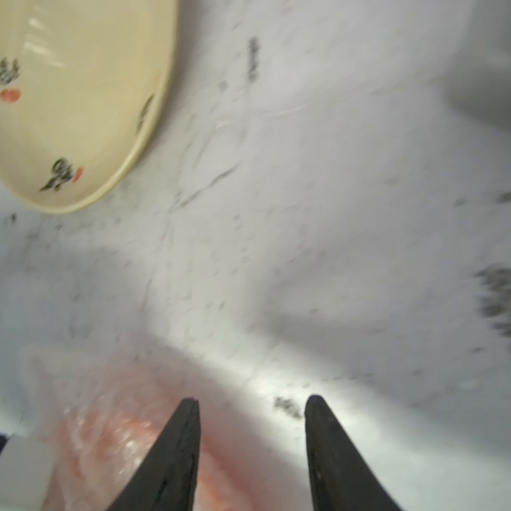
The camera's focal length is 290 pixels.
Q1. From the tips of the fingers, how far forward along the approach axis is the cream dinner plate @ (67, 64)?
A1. Approx. 11.6 cm

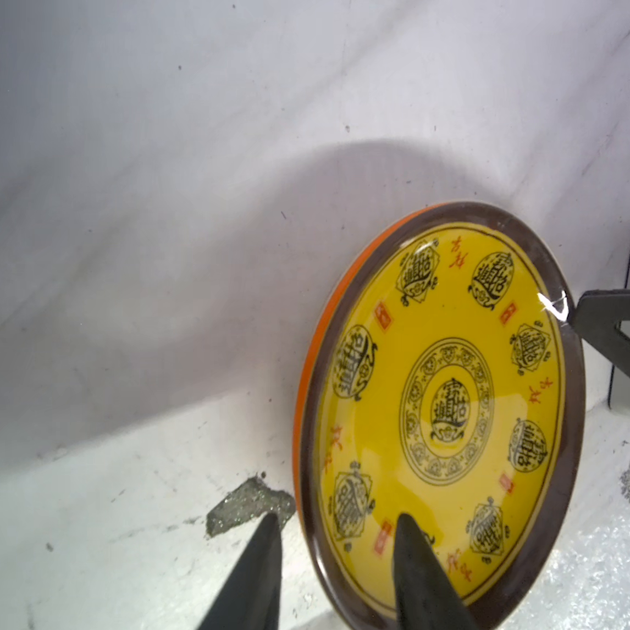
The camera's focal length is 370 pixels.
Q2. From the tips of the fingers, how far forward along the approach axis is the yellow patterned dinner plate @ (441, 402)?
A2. Approx. 5.9 cm

